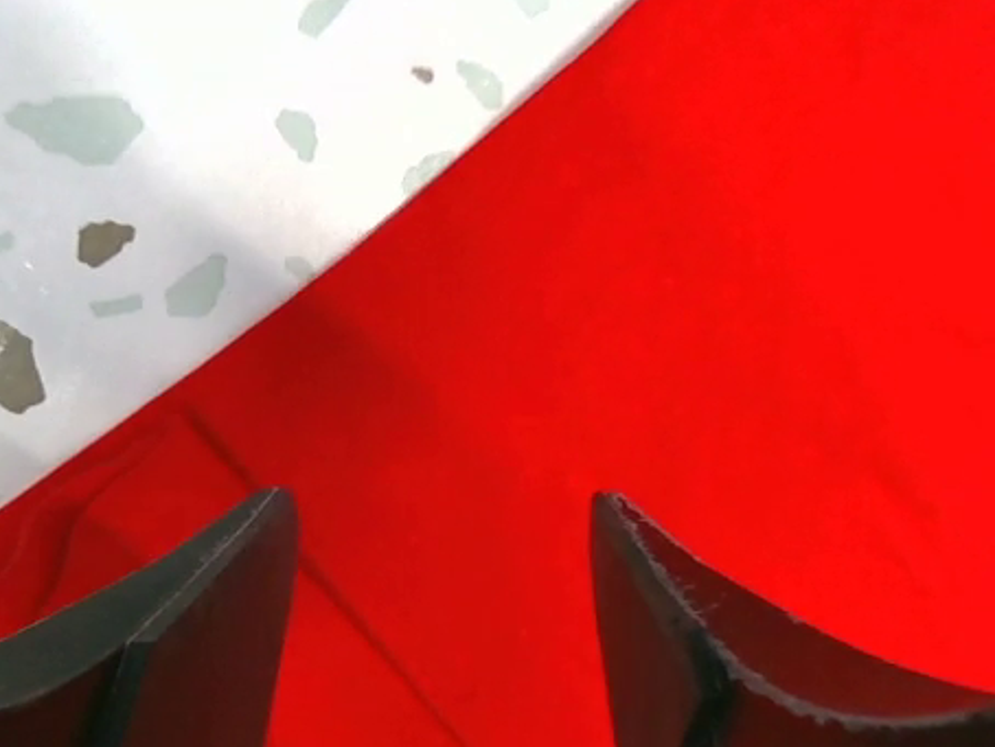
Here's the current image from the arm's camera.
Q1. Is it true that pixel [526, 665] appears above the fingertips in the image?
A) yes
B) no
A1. B

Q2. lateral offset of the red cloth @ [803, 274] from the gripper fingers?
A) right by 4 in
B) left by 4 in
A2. A

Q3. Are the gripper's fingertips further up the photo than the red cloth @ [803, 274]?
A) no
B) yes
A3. A

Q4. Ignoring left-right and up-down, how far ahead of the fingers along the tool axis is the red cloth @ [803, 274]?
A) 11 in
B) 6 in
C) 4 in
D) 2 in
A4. C

